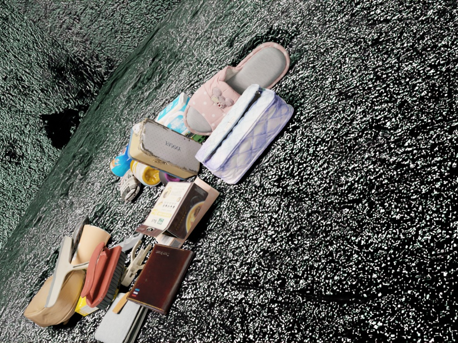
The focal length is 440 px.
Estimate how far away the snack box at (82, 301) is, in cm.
101.7
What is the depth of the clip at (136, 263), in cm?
94.8
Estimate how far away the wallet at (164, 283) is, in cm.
80.0
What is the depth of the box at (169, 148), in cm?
98.4
